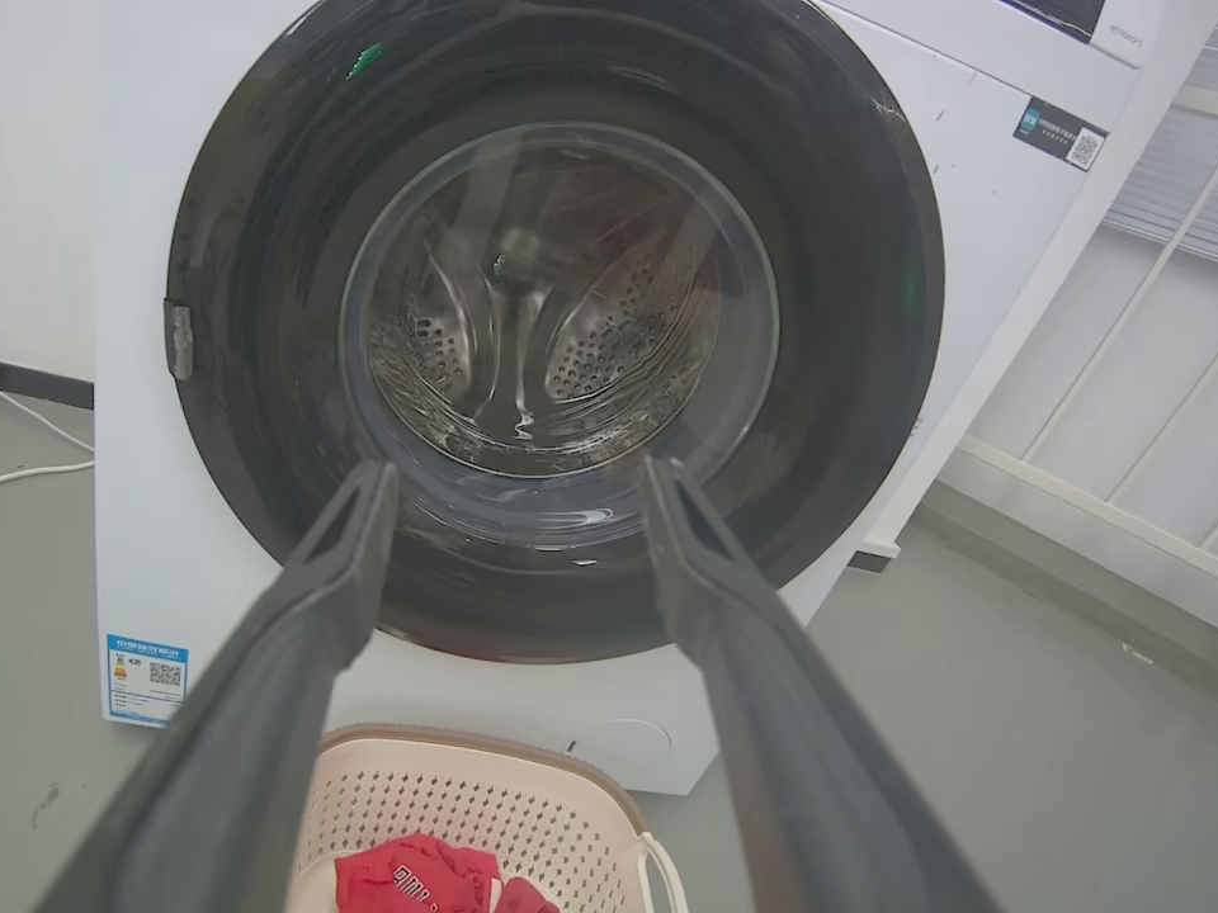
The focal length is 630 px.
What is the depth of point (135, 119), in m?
0.35
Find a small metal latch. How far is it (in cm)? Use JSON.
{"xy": [176, 315], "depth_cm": 36.9}
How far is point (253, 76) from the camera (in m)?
0.33
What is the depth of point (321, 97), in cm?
32.9
